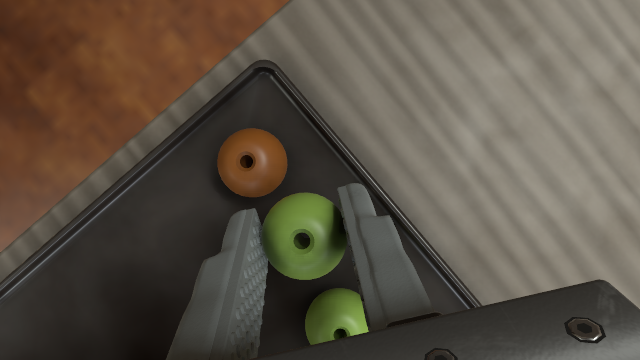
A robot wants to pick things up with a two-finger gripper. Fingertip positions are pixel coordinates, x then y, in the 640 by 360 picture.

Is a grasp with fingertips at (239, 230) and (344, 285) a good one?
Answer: No

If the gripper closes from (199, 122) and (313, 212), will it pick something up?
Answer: Yes

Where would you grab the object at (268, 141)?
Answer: [[243, 216], [273, 112]]

